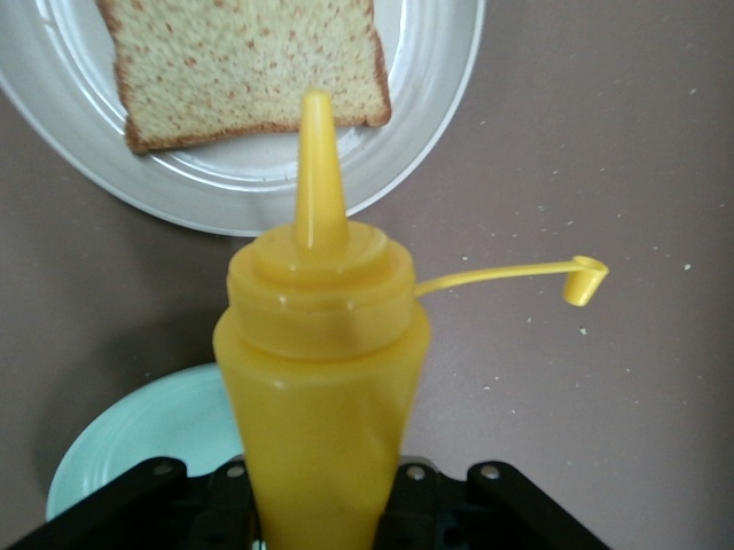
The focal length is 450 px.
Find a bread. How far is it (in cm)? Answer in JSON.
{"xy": [210, 69], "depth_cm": 18.5}
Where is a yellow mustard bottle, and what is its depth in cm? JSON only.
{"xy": [322, 332], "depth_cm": 10.0}
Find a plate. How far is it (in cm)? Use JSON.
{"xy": [225, 188], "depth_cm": 21.2}
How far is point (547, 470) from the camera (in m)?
0.354
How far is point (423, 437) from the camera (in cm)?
31.1
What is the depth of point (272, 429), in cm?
9.7
